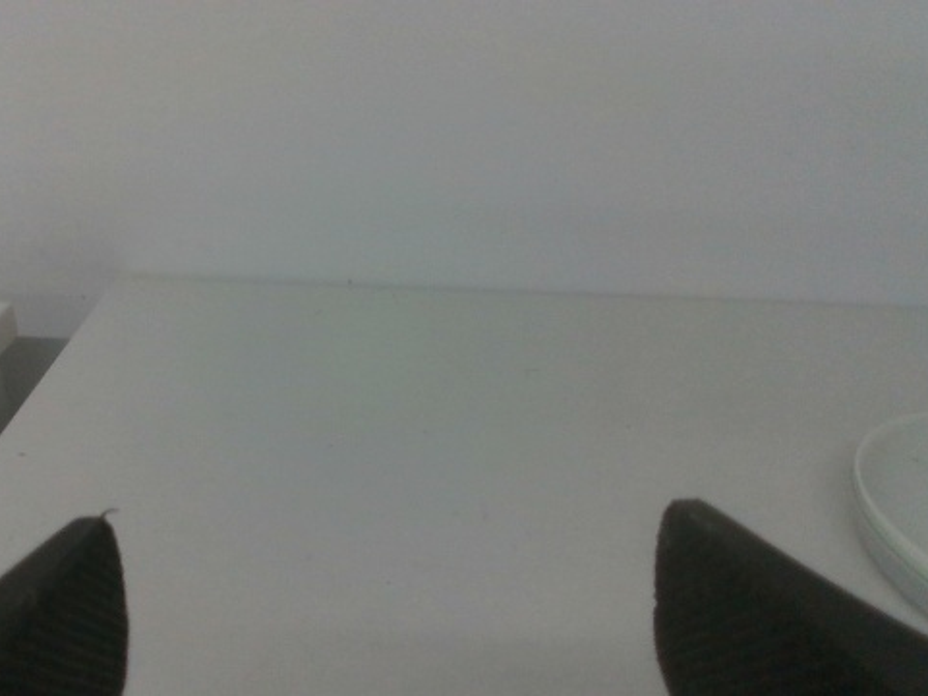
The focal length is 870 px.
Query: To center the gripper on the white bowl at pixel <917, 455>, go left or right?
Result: Right.
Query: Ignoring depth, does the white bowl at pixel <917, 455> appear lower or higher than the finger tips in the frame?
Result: Higher.
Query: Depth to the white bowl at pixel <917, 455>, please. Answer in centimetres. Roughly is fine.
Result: Around 45 centimetres.
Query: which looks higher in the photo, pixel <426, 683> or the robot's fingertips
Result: The robot's fingertips.
